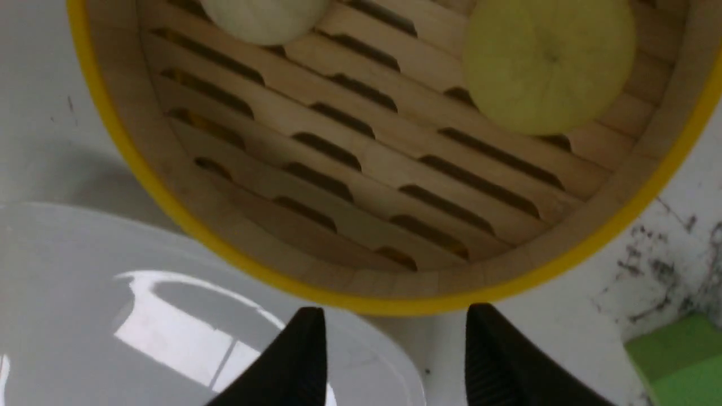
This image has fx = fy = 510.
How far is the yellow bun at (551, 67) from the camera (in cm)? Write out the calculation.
Real size ≈ 5.3 cm
Edges: (464, 67), (631, 67)
Size in pixels = 631 - 464 = 167 px
Distance from the camera = focal length · real size / size in pixels = 510 · 5.3 / 167 = 16.2 cm
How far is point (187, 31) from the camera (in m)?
0.207
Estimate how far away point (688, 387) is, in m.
0.196
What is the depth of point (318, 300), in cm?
19.1
